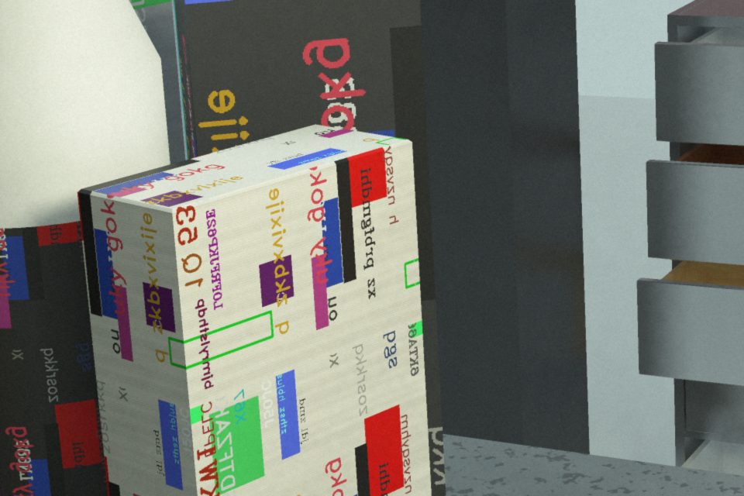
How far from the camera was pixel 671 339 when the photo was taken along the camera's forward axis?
2.489 meters

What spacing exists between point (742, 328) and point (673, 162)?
0.218 m

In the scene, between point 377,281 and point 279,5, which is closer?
point 377,281

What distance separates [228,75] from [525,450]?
9.21 inches

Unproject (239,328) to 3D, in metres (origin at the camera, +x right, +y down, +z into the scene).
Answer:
(-0.035, 0.021, 0.531)

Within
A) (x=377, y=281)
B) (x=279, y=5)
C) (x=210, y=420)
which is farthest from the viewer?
(x=279, y=5)

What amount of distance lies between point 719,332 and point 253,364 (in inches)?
77.71

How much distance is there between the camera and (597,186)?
4559 millimetres

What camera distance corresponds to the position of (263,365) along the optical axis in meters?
0.539

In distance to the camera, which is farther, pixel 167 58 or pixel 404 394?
pixel 167 58

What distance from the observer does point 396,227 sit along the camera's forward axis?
56.8 cm

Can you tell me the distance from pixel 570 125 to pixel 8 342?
1.856 meters

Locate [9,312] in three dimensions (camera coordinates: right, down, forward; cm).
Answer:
(-10.0, 1.8, 56.1)

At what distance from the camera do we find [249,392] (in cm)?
53.7

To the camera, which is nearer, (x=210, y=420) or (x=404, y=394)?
(x=210, y=420)

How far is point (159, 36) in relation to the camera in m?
0.725

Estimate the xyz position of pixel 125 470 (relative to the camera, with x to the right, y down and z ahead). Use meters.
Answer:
(-0.067, 0.060, 0.550)

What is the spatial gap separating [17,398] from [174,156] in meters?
0.189

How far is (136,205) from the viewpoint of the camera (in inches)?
20.39

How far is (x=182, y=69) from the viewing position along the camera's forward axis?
0.659 meters

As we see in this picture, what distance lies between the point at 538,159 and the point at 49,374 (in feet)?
5.800

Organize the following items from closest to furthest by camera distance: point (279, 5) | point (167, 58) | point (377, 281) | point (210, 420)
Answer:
point (210, 420) → point (377, 281) → point (279, 5) → point (167, 58)

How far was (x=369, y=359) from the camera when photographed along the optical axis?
22.37 inches
